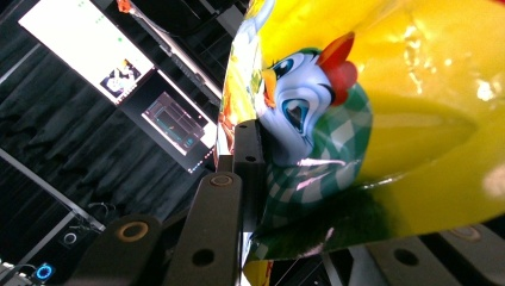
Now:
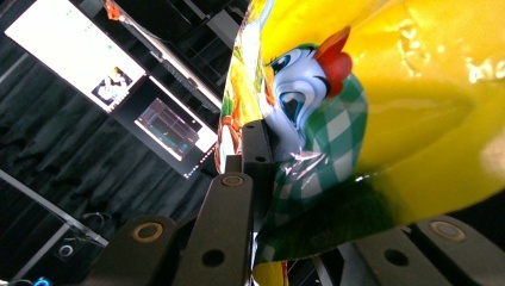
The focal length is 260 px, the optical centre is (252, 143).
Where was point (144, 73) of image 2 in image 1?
[153, 66]
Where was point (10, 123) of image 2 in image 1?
[21, 111]
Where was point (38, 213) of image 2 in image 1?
[45, 200]
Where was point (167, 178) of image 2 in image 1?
[171, 172]
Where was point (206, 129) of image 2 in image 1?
[212, 125]
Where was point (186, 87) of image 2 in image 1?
[194, 82]
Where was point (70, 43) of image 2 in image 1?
[81, 34]
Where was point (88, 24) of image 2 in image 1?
[99, 16]
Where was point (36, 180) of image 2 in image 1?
[44, 168]
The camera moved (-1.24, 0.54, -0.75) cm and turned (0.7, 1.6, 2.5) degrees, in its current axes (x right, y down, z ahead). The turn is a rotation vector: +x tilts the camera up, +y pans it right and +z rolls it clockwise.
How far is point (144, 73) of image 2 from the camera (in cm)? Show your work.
Same point in image 1: (153, 66)
Lens distortion: small
With the camera's turn undone = (153, 66) rotated by (-0.7, -1.6, -2.5) degrees = (142, 73)
Shift in x = 142 − 144 = -2 px, too small to triangulate
Depth ≈ 162.2 cm
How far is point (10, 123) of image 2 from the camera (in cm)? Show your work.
Same point in image 1: (21, 111)
Lens distortion: small
With the camera's turn undone = (21, 111) rotated by (-0.7, -1.6, -2.5) degrees = (7, 124)
Shift in x = 7 − 10 = -3 px, too small to triangulate
Depth ≈ 189.3 cm
